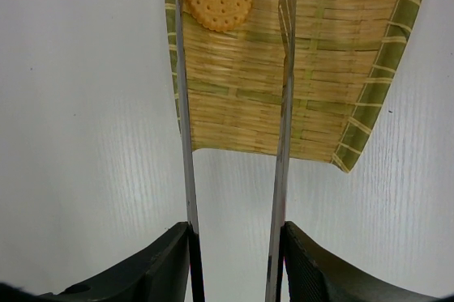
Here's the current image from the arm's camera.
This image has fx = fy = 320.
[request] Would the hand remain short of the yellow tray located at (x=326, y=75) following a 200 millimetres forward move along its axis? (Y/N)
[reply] N
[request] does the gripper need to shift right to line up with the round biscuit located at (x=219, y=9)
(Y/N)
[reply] N
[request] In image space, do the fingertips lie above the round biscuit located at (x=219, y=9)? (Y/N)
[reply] N
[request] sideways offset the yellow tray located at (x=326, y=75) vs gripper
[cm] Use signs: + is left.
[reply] -6.5
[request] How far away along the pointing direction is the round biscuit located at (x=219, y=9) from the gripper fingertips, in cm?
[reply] 16.1
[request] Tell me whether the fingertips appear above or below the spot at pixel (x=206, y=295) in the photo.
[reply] above
